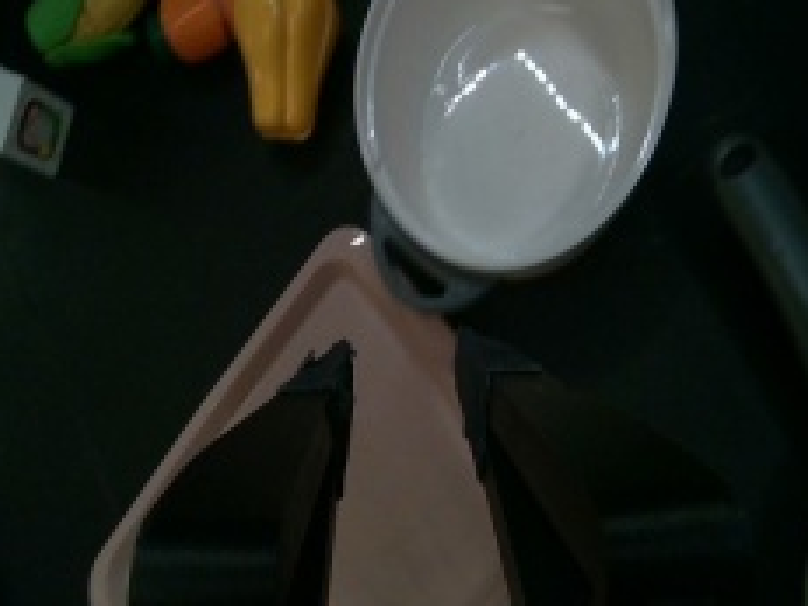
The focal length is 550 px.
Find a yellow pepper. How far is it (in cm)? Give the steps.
Position in the image: (285, 22)
Opposite edges: (243, 52), (330, 52)
Apparent size = 330 - 243 = 87 px
Actual size: about 4.8 cm
Distance from the camera = focal length * actual size / apparent size = 550 * 4.8 / 87 = 30.3 cm
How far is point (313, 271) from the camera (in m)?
0.289
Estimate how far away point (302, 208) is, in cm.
30.5
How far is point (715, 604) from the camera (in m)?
0.071
